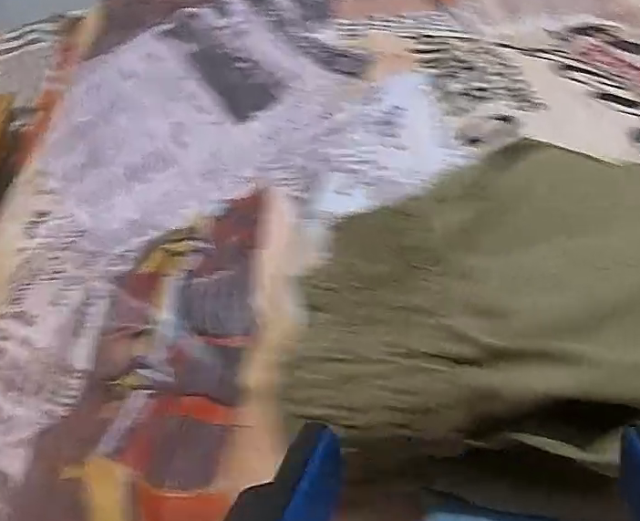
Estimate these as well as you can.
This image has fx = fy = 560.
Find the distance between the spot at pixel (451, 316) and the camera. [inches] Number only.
7.1
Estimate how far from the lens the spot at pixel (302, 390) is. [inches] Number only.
7.0
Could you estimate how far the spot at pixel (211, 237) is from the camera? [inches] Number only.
16.7
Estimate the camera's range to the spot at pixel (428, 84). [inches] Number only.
17.7
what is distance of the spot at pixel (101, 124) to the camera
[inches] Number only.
19.2
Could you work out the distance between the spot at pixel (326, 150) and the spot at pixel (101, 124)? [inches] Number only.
8.8
